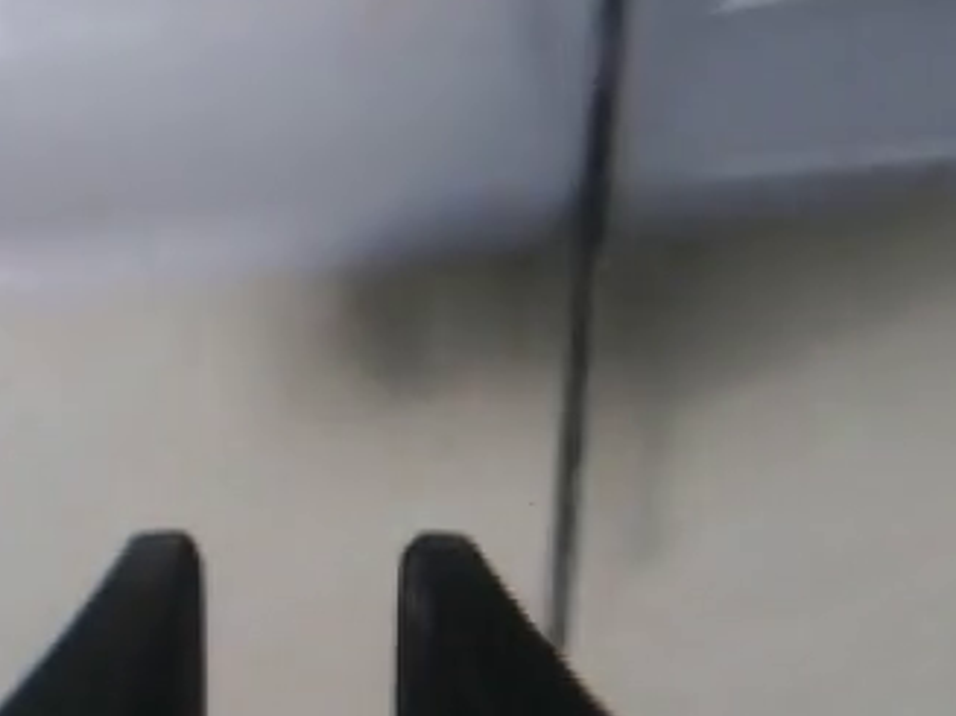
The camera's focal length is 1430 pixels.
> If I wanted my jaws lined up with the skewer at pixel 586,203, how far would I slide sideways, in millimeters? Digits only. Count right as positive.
25
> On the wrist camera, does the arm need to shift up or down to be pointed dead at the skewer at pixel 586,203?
up
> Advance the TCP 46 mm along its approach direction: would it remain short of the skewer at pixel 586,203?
no
